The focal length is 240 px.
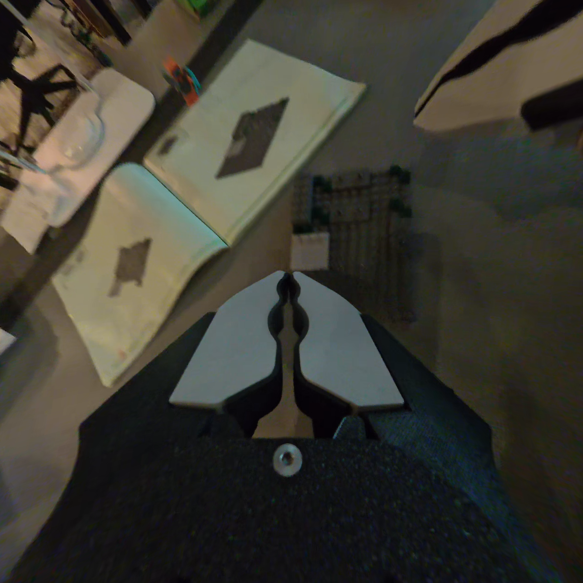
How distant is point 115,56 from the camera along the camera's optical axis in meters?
1.686

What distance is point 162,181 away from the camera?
286 mm

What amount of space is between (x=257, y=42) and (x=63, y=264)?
1.192 feet

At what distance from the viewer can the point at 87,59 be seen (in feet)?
5.916

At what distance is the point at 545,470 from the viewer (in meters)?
0.144

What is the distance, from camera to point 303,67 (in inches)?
10.24

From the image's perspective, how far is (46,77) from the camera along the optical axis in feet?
5.260

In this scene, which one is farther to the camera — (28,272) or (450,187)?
(28,272)

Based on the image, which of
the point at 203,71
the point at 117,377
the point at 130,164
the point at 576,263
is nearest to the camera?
the point at 576,263

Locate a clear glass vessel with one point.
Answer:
(82, 138)

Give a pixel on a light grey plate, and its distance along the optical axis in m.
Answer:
(310, 252), 0.210 m

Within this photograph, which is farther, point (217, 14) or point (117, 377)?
point (217, 14)

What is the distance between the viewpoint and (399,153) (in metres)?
0.211

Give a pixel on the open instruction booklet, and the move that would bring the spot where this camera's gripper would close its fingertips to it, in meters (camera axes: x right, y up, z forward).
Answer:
(176, 220), offset (-0.115, 0.062, 0.104)

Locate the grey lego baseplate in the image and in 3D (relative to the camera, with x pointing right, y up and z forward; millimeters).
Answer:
(356, 233), at (54, 48, 204)

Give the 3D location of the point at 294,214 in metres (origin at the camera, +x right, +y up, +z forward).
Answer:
(0.003, 0.068, 0.215)

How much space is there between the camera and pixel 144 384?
67 millimetres

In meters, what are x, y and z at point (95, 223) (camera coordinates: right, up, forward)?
(-0.237, 0.082, 0.296)

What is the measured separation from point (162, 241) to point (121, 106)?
253 mm

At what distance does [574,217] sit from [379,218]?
12.4cm

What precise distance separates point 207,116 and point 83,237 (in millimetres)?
216
